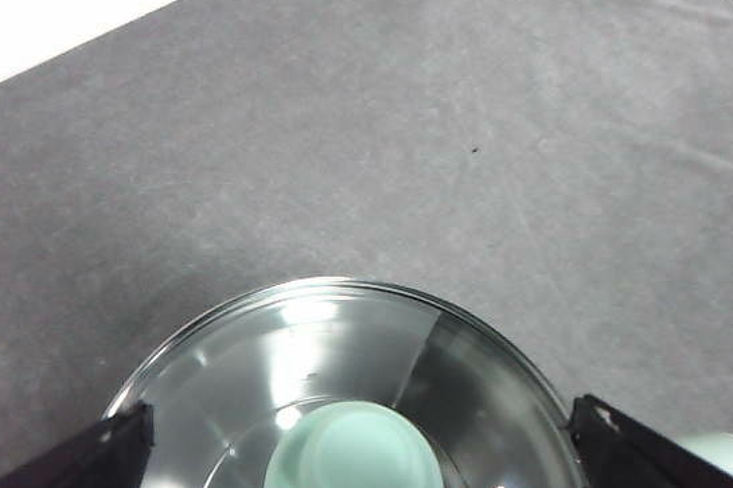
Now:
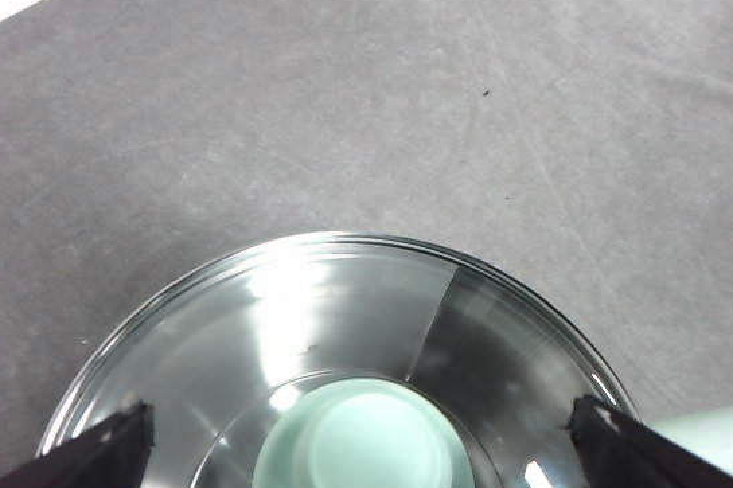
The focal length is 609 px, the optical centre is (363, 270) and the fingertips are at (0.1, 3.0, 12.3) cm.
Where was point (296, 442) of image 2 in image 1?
[303, 446]
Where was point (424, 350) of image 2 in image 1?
[409, 380]
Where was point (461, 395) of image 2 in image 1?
[439, 420]
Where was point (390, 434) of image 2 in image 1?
[379, 443]
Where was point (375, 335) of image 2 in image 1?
[368, 366]
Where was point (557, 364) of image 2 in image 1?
[522, 400]
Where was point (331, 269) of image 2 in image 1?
[332, 308]
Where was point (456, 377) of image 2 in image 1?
[435, 404]
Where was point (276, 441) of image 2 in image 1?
[285, 446]
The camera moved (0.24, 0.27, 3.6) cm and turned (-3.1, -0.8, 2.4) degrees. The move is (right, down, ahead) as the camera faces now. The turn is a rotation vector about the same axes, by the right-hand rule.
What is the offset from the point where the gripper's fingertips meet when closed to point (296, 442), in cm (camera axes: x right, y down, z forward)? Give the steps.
In image 1: (303, 446)
Lens distortion: small
Without the rotation = (303, 446) rotated by (3.1, 0.8, -2.4) degrees = (319, 413)
Shift in y = 413 - 442 = -29 px
Pixels from centre = 413 - 270 = 143 px
Depth = (focal length * move down - pixels from centre * move ahead) / shift = (609 * 0.27 - 143 * 3.6) / (-29) = (164.43 - 514.8) / (-29) = -350.37 / (-29) = 12.1 cm
Right of the camera = (x - centre x) * depth / focal length = (296 - 363) * 12.1 / 609 = -1.3 cm
Down from the camera = (y - centre y) * depth / focal length = (442 - 270) * 12.1 / 609 = 3.4 cm
Offset = (right, down, depth) - fingertips = (-1.3, 3.4, 12.1) - (0.1, 3.0, 12.3) = (-1.4, 0.4, -0.2) cm
Would closing now pinch that exact spot? yes
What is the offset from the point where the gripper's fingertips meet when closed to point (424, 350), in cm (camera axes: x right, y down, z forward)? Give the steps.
In image 1: (409, 380)
Lens distortion: small
Without the rotation = (409, 380) rotated by (3.1, 0.8, -2.4) degrees = (421, 344)
Shift in y = 344 - 350 = -6 px, too small to triangulate
Estimated depth ~ 20.9 cm
Right of the camera = (x - centre x) * depth / focal length = (424 - 363) * 20.9 / 609 = 2.1 cm
Down from the camera = (y - centre y) * depth / focal length = (350 - 270) * 20.9 / 609 = 2.7 cm
Offset = (right, down, depth) - fingertips = (2.1, 2.7, 20.9) - (0.1, 3.0, 12.3) = (2.0, -0.3, 8.6) cm
Would closing now pinch that exact spot? no
